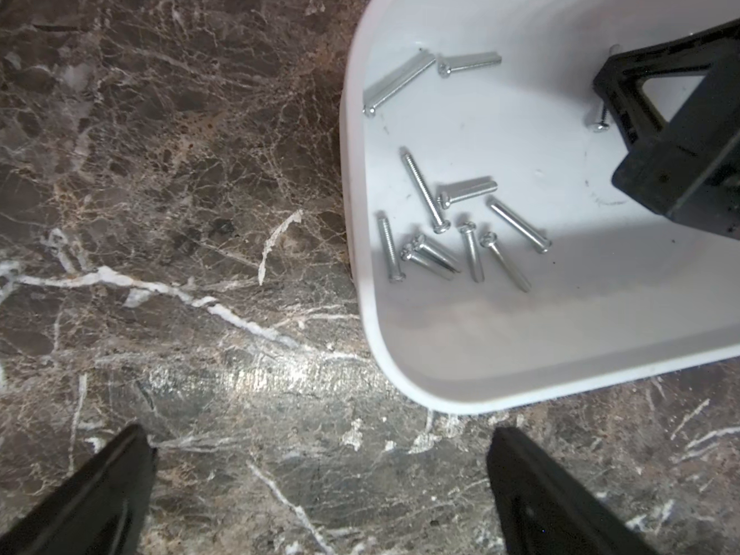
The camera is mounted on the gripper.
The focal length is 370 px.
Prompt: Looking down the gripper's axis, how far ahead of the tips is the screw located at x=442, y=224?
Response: 11.1 cm

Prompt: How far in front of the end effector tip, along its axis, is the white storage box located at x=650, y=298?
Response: 11.6 cm

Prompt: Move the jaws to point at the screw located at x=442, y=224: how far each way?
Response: Right: 6.2 cm, up: 0.6 cm

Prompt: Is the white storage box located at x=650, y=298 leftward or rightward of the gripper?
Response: Right

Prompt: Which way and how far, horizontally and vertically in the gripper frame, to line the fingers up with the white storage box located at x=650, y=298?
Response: Right: 19.2 cm, down: 4.2 cm

